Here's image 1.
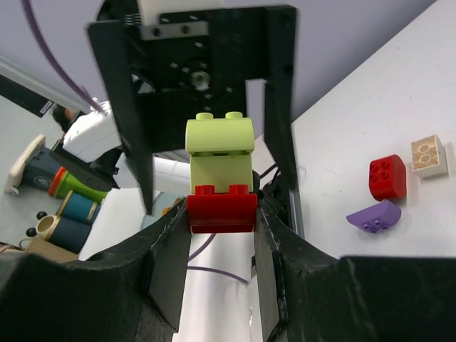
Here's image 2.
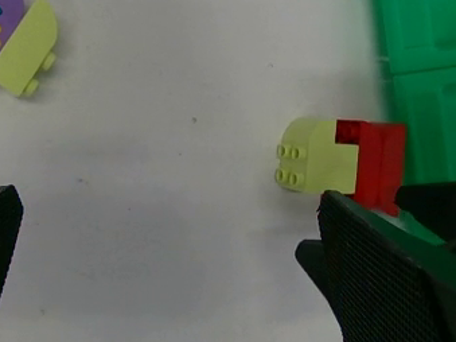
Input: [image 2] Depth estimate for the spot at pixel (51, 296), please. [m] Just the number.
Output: 0.299
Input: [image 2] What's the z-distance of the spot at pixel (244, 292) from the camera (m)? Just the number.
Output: 0.356
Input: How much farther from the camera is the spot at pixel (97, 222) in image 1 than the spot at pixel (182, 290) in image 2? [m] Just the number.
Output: 2.005
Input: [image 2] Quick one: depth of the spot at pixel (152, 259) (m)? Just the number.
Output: 0.324
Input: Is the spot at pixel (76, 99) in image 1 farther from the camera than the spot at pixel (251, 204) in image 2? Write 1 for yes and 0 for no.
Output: 1
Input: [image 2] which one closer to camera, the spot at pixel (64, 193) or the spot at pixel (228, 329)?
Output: spot at pixel (64, 193)
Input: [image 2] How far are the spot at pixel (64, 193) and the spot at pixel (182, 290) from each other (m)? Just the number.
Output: 0.098
